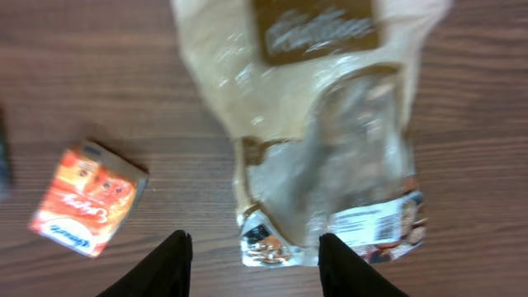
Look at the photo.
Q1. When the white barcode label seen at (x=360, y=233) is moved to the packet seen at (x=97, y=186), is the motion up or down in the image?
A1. Up

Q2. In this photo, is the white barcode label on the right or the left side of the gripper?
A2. Right

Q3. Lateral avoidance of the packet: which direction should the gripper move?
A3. Right

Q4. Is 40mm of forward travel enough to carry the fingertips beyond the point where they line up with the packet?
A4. No

